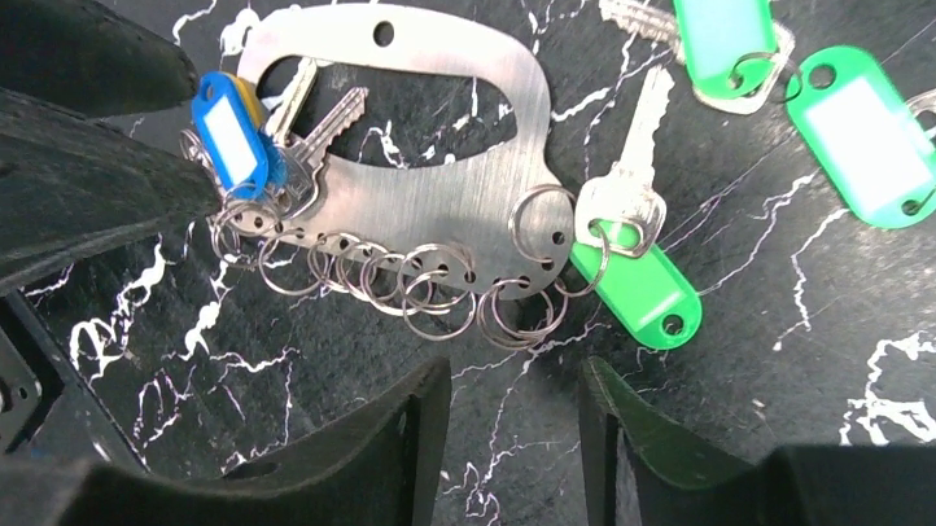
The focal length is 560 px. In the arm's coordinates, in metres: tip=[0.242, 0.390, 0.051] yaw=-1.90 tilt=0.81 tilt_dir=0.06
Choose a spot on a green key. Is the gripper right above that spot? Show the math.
Green key: at (880, 160)
Where the gripper would land: (553, 343)
Error right in the picture ≈ 0.088 m
Error up in the picture ≈ 0.052 m
Picture right, in the arm's axes = (cos(yaw), sin(yaw)) = (cos(-1.90), sin(-1.90)) = (-0.323, -0.946)
Picture up, in the arm's axes = (-sin(yaw), cos(yaw)) = (0.946, -0.323)
Move = error right · picture right + error up · picture up = 0.088 · (-0.323, -0.946) + 0.052 · (0.946, -0.323) = (0.021, -0.100) m
Target = tip + move = (0.242, 0.390) + (0.021, -0.100) = (0.263, 0.290) m
Length of the move = √(0.021² + (-0.100)²) = 0.102 m
Lined up (within 0.02 m)? 0.102 ≥ 0.02, so no
